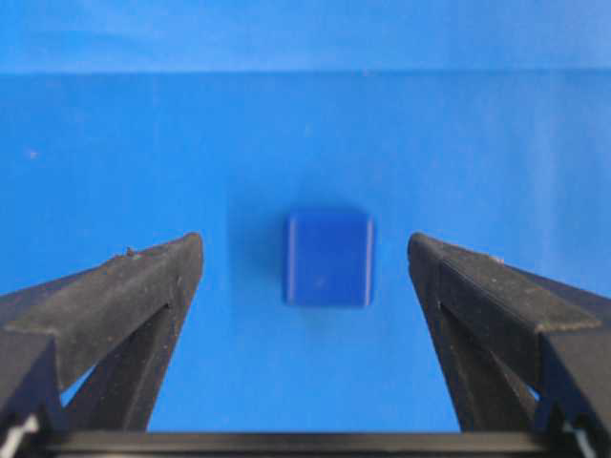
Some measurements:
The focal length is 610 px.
How far does the camera sit from the blue block at pixel <329, 258>, in cm? Digits only. 26.5
Work out how far point <557, 340> is from the camera's viewpoint. Answer in cm. Digits only. 8.9
How far away from the viewer does point <341, 426> sit, in cm? Digits only. 31.0
Let me know the depth of point <484, 168>. Answer in cm. Digits only. 29.8
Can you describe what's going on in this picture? A gripper's two dark fingers reach in from the bottom left and right corners, spread open over a blue surface. Between them, near the middle of the view, sits a single darker blue square block. The surface is mostly bare apart from some faint lines and small specks.
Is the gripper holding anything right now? No, nothing.
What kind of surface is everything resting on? It's a flat, bright blue surface with faint crease-like lines across it.
